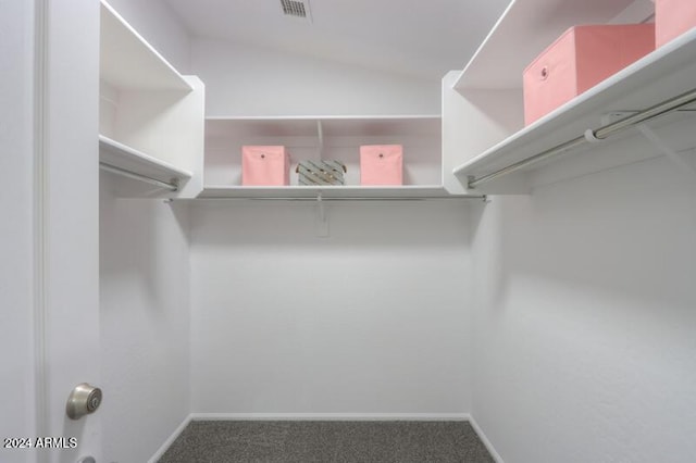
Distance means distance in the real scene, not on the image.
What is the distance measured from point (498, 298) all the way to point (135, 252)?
2.05m

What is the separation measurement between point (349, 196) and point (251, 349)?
4.33 ft

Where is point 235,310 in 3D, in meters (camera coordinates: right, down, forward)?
(-0.82, 0.58, 2.19)

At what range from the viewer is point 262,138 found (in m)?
2.20

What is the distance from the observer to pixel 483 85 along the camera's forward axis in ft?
4.88

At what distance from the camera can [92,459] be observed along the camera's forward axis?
0.57m

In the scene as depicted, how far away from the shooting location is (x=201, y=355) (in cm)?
218

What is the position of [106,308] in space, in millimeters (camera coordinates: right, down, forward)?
(-1129, 358, 1396)

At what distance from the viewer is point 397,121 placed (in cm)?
191

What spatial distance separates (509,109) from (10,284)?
184 centimetres

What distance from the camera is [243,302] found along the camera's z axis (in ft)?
7.18

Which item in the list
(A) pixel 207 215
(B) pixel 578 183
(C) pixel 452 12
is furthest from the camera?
(A) pixel 207 215

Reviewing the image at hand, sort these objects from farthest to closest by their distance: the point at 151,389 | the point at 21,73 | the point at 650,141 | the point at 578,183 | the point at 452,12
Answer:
the point at 151,389 → the point at 452,12 → the point at 578,183 → the point at 650,141 → the point at 21,73

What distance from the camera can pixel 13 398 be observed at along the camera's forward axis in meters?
0.45

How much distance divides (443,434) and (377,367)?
58 centimetres

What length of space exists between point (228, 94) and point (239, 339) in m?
1.81

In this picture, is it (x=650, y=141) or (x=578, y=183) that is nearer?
(x=650, y=141)

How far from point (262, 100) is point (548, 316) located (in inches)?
87.8

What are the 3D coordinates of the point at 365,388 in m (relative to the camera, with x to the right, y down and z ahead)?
(0.13, 1.14, 2.18)

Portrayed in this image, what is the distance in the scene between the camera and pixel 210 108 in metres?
2.20

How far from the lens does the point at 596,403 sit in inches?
42.4

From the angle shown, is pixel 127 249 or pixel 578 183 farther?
pixel 127 249
